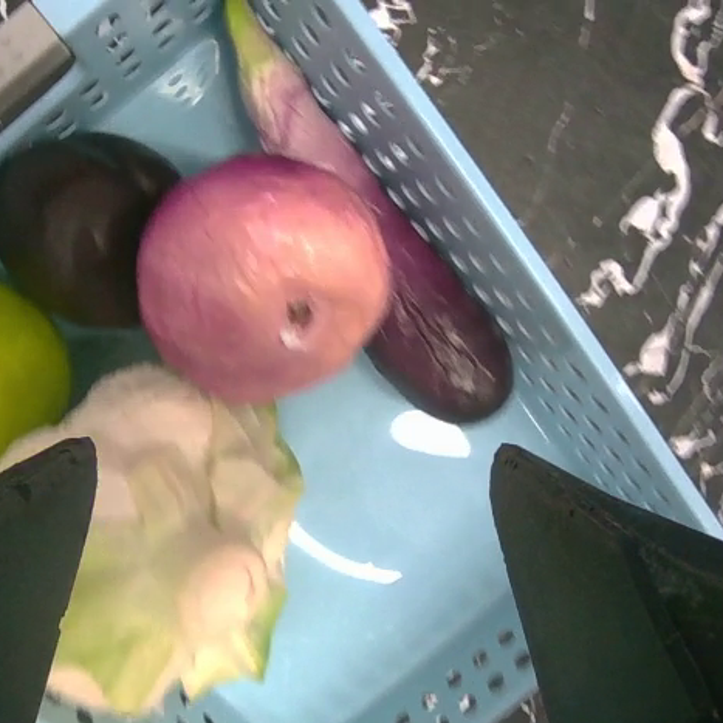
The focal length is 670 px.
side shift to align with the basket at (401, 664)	right by 49 mm
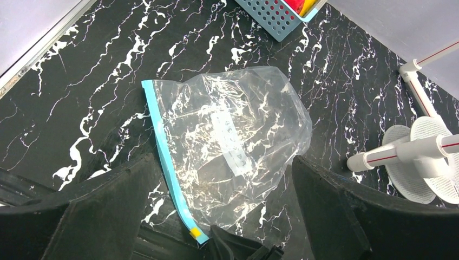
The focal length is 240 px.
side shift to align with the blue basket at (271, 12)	right by 98 mm
